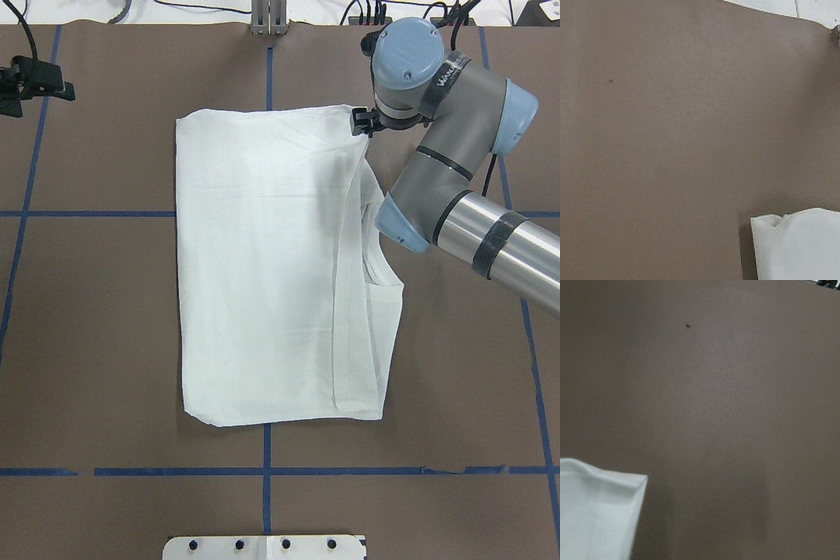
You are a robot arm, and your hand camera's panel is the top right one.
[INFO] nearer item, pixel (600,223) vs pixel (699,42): pixel (600,223)
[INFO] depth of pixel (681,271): 37.5 centimetres
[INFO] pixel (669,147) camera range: 41.2 centimetres
